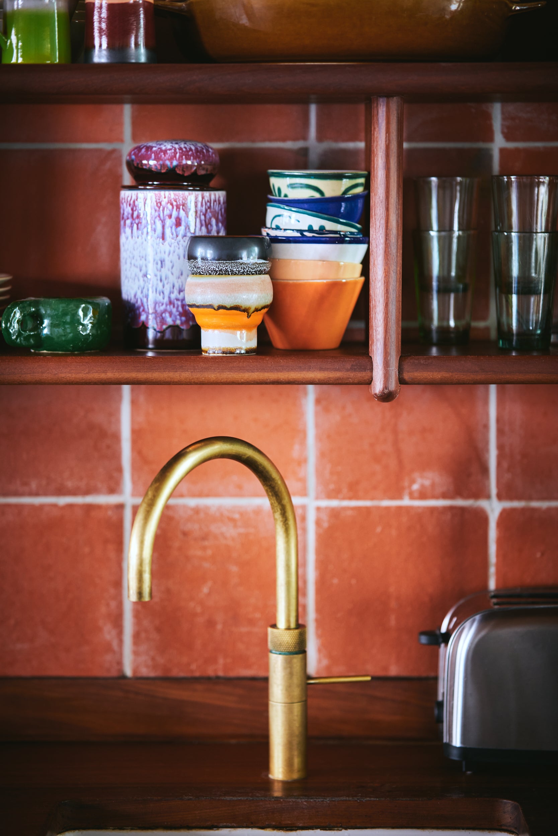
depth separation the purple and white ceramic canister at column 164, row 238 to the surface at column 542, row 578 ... 0.2 metres
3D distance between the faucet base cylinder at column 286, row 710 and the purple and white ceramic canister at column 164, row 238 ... 0.5 metres
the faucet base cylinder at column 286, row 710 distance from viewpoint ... 1.4 metres
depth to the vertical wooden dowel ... 1.3 metres
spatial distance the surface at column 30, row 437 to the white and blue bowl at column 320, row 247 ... 0.5 metres
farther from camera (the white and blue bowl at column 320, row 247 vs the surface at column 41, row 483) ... the surface at column 41, row 483
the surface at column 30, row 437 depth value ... 1.5 metres
